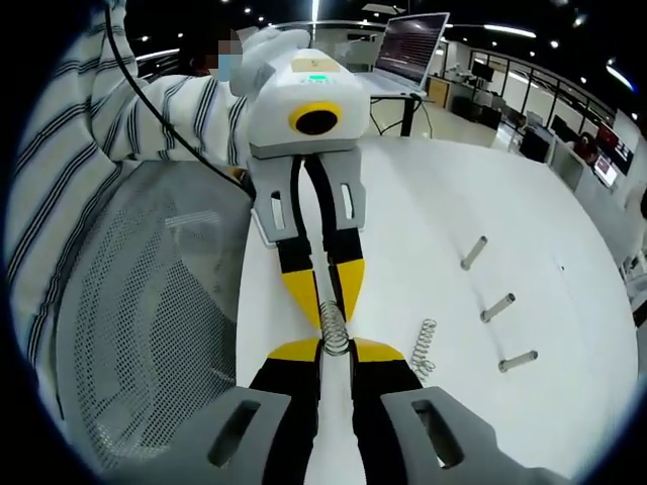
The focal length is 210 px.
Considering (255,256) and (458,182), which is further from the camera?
(458,182)

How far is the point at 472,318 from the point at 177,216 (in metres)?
0.393

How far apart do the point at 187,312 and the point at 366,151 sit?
47.1 cm

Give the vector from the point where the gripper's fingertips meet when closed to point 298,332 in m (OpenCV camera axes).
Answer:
(-0.040, 0.030, 0.089)

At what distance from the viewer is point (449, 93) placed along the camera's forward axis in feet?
10.543

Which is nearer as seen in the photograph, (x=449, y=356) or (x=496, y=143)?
(x=449, y=356)

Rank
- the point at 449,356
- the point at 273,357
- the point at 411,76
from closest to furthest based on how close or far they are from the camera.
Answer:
the point at 273,357 → the point at 449,356 → the point at 411,76

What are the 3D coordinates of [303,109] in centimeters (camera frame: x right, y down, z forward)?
(-1.4, -6.7, 8.8)

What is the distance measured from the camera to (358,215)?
15.1cm

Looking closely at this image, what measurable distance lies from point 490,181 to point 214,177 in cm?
59.3

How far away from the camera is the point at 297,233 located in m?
0.141

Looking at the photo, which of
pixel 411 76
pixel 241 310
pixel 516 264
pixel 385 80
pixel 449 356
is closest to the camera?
pixel 449 356

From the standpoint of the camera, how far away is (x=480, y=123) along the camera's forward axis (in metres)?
3.261

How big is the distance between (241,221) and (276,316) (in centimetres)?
17.0

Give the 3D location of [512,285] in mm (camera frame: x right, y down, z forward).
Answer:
(273, 58, 236)

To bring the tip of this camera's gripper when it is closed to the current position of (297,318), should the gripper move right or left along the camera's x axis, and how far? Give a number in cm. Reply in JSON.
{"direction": "left", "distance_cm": 4.2}

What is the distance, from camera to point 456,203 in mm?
347

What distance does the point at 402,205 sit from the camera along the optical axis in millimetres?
338

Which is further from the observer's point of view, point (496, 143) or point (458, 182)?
point (496, 143)

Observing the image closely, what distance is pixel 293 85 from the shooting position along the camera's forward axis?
0.078 metres

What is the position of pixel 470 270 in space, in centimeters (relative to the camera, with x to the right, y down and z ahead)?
(19.6, 3.3, 25.7)

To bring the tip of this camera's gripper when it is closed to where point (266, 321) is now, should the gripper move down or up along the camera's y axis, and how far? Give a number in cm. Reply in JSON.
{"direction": "down", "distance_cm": 2.2}

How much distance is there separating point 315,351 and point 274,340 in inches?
5.22

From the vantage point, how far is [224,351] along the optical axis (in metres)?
0.220

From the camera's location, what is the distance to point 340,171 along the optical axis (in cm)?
14.8

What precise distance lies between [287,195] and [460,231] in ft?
0.944

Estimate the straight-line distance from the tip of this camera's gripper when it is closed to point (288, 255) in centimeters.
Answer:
6.7
